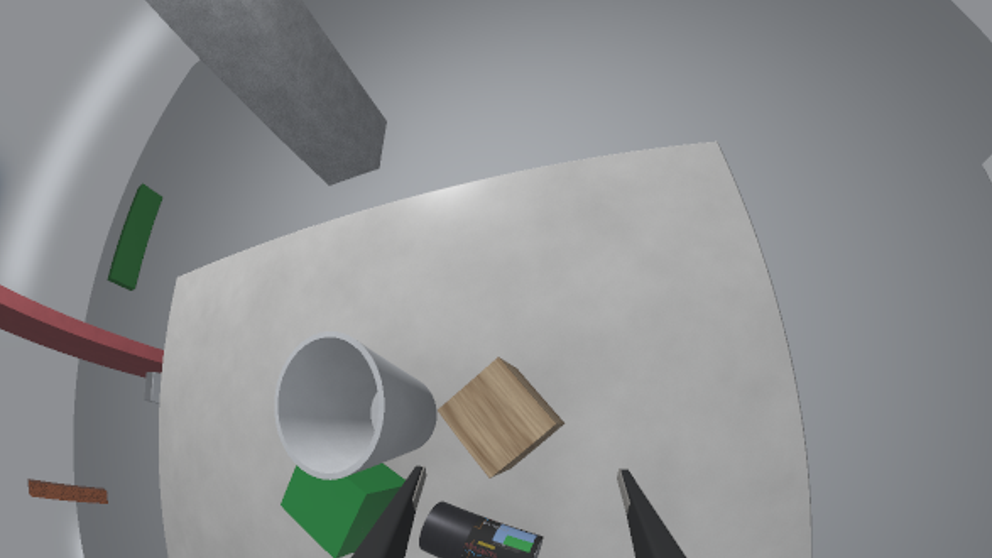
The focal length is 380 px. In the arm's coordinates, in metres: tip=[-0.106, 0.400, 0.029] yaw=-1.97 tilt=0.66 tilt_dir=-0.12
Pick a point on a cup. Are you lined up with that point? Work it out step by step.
Cup: pixel (345, 408)
Where the gripper would land if lowered straight down: (548, 459)
Offset right in the picture ≈ -0.120 m
Offset up in the picture ≈ 0.022 m
Picture right, in the arm's axes = (cos(yaw), sin(yaw)) = (cos(-1.97), sin(-1.97)) = (-0.389, -0.921)
Picture up, in the arm's axes = (-sin(yaw), cos(yaw)) = (0.921, -0.389)
Move = offset right · picture right + offset up · picture up = -0.120 · (-0.389, -0.921) + 0.022 · (0.921, -0.389) = (0.067, 0.102) m
Goal = tip + move = (-0.106, 0.400) + (0.067, 0.102) = (-0.039, 0.502) m
Length of the move = √(0.067² + 0.102²) = 0.122 m
Lined up (within 0.02 m)? 0.122 ≥ 0.02, so no
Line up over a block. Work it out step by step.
Block: pixel (499, 418)
Where the gripper would land if lowered straight down: (548, 459)
Offset right in the picture ≈ -0.017 m
Offset up in the picture ≈ 0.023 m
Picture right, in the arm's axes = (cos(yaw), sin(yaw)) = (cos(-1.97), sin(-1.97)) = (-0.389, -0.921)
Picture up, in the arm's axes = (-sin(yaw), cos(yaw)) = (0.921, -0.389)
Move = offset right · picture right + offset up · picture up = -0.017 · (-0.389, -0.921) + 0.023 · (0.921, -0.389) = (0.028, 0.007) m
Goal = tip + move = (-0.106, 0.400) + (0.028, 0.007) = (-0.078, 0.407) m
Length of the move = √(0.028² + 0.007²) = 0.029 m
Lined up before the move (within 0.02 m)? 0.029 ≥ 0.02, so no
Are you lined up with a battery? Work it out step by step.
Battery: pixel (480, 545)
Where the gripper would land if lowered straight down: (548, 459)
Offset right in the picture ≈ -0.029 m
Offset up in the picture ≈ -0.046 m
Picture right, in the arm's axes = (cos(yaw), sin(yaw)) = (cos(-1.97), sin(-1.97)) = (-0.389, -0.921)
Picture up, in the arm's axes = (-sin(yaw), cos(yaw)) = (0.921, -0.389)
Move = offset right · picture right + offset up · picture up = -0.029 · (-0.389, -0.921) + (-0.046) · (0.921, -0.389) = (-0.031, 0.045) m
Goal = tip + move = (-0.106, 0.400) + (-0.031, 0.045) = (-0.137, 0.445) m
Length of the move = √((-0.031)² + 0.045²) = 0.055 m
Lined up (within 0.02 m)? 0.055 ≥ 0.02, so no
